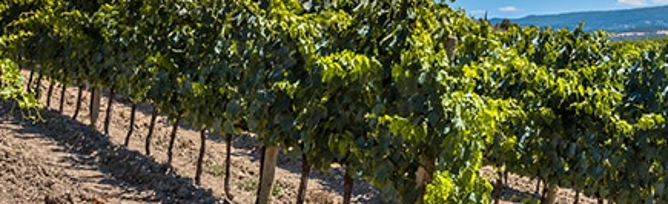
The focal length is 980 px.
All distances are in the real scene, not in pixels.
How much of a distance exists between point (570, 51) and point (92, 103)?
34.4 ft

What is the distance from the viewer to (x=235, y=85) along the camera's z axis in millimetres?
14382

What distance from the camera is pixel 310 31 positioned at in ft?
38.0

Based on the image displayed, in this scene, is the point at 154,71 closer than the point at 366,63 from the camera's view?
No

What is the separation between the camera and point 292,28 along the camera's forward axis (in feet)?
37.2

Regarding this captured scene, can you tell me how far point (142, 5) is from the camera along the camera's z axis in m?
18.6

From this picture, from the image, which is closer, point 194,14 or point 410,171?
point 410,171

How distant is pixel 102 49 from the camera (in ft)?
64.7

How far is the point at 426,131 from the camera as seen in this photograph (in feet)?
30.4

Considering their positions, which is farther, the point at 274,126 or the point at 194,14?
the point at 194,14

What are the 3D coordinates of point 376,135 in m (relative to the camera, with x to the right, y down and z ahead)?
(0.45, 0.35, 10.12)

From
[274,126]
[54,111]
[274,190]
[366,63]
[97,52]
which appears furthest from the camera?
[54,111]

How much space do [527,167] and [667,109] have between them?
2963mm

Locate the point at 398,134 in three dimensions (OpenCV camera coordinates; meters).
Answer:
(0.64, 0.32, 9.66)

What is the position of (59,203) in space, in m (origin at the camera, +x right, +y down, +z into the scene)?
(-3.38, 1.27, 12.75)

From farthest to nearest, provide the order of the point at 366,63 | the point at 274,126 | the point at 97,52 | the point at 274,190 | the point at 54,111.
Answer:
1. the point at 54,111
2. the point at 97,52
3. the point at 274,190
4. the point at 274,126
5. the point at 366,63

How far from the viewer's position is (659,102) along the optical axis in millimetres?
12433

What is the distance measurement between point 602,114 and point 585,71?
2.79ft

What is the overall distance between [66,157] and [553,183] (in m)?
8.56

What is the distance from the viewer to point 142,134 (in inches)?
871

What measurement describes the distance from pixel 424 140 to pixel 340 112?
67.2 inches

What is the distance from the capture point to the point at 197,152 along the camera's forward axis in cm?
1977

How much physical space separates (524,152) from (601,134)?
4.34ft
